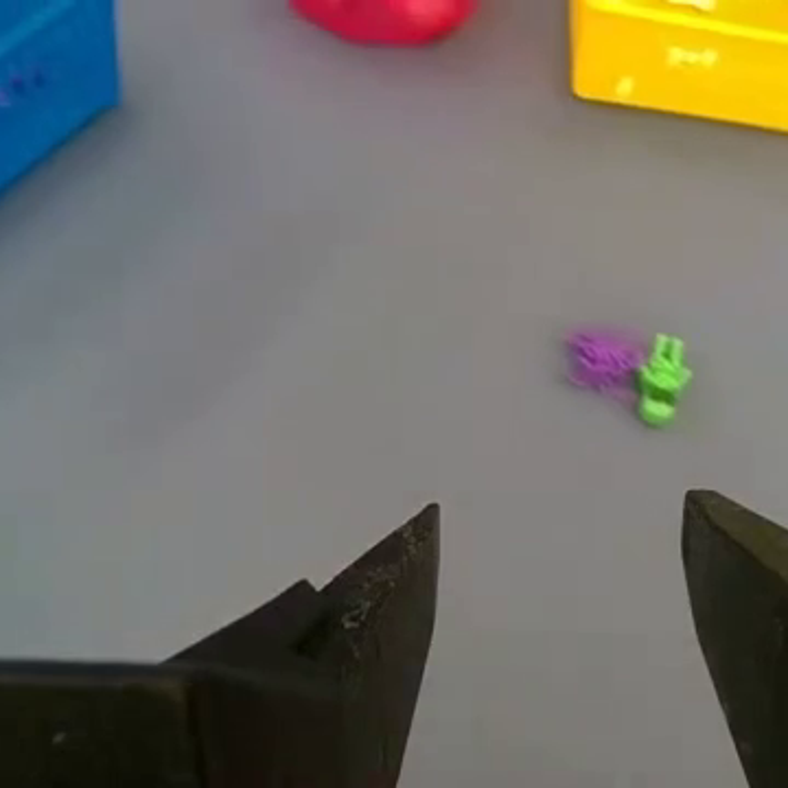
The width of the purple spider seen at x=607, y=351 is 2.7 centimeters.
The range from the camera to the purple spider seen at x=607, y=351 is 26.7 centimeters.
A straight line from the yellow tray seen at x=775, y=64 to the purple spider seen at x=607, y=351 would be 14.5 centimeters long.
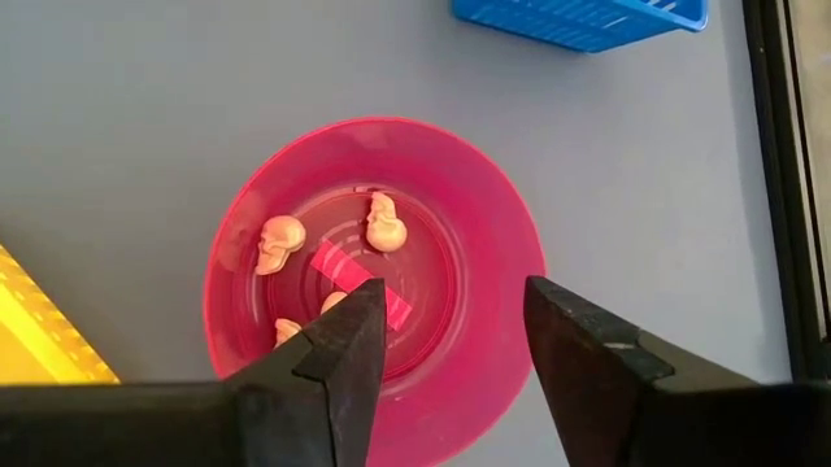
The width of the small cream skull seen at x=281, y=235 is 1.3 centimeters.
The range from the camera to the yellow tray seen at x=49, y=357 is 9.6 centimeters.
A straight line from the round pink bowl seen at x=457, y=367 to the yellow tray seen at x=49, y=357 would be 13.4 centimeters long.
